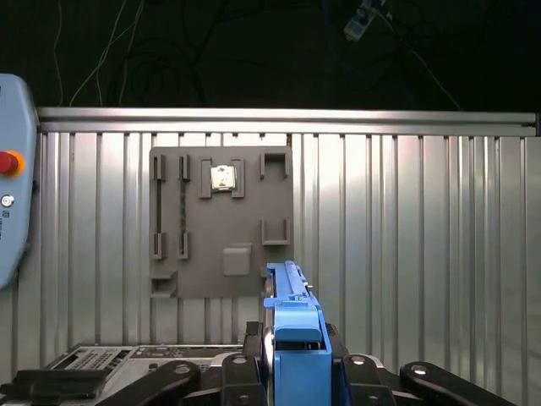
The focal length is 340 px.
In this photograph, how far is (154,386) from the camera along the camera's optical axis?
0.093m

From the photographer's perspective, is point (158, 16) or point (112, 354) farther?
point (158, 16)

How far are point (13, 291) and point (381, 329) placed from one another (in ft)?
1.780

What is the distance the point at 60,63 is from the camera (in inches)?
51.71

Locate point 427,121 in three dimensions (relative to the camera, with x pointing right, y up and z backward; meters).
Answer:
(0.237, 0.130, -0.501)

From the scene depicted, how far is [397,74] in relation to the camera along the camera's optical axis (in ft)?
4.407

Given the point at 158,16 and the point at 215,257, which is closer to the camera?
the point at 215,257

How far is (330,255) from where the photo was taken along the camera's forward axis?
1.624 ft

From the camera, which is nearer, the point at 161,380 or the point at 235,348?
the point at 161,380

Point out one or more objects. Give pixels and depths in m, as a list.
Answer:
- disk [295, 347]: 0.124 m

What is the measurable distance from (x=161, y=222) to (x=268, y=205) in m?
0.155

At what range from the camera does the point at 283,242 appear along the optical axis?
0.445m

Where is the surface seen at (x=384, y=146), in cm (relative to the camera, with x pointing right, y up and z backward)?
(17.1, 9.1, -50.1)

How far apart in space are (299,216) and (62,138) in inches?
14.39

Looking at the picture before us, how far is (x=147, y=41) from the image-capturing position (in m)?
1.314

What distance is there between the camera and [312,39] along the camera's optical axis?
4.352ft

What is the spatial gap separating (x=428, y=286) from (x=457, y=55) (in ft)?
4.075

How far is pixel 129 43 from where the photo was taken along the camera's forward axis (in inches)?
51.74
